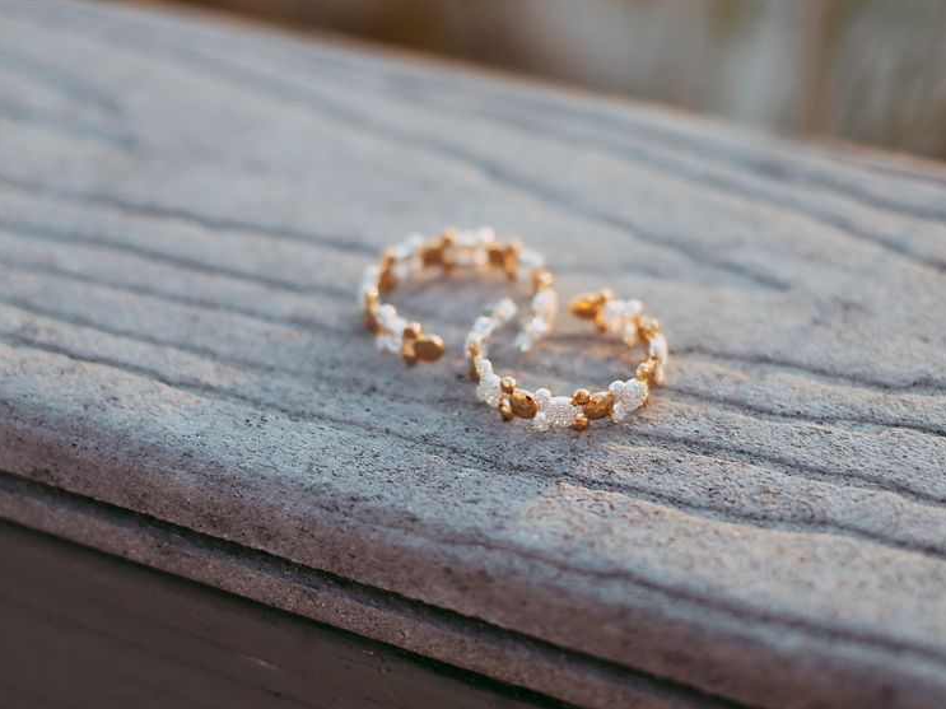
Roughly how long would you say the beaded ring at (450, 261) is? Best guess, 1.9 centimeters.
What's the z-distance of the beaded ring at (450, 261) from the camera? I'd say 18.6 centimeters.
